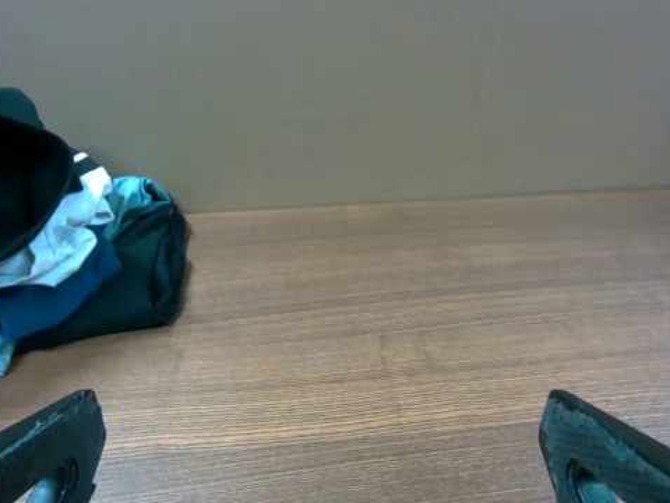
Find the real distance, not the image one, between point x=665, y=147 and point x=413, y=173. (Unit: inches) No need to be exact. approx 14 in
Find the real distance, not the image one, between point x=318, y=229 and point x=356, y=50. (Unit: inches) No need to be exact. approx 8 in
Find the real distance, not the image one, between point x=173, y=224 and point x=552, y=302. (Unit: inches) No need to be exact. approx 16 in
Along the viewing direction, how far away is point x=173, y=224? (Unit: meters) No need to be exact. Maybe 0.51 m.
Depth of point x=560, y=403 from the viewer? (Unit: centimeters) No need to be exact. Roughly 9 cm from the viewpoint.
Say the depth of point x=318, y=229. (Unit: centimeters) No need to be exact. Maybe 56 cm.
